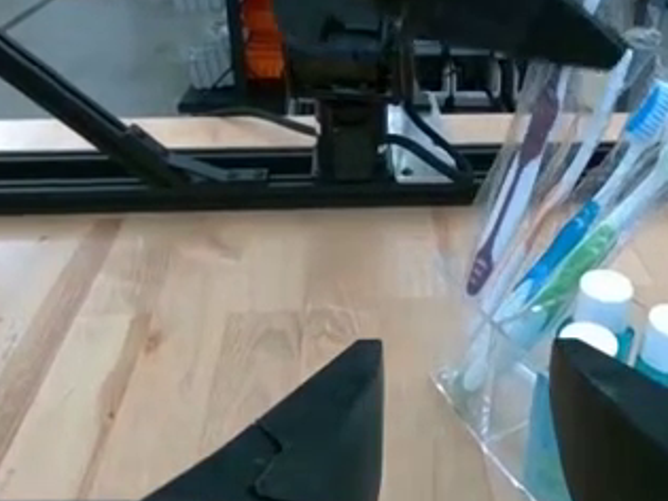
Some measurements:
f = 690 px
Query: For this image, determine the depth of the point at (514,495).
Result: 311 mm
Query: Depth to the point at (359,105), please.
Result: 503 mm
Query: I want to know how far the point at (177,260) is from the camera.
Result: 487 mm
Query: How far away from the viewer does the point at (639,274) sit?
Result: 450 mm
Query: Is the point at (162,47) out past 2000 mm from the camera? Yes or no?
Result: Yes
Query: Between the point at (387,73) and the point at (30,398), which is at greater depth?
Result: The point at (387,73)
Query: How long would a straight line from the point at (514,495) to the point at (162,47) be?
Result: 3454 mm
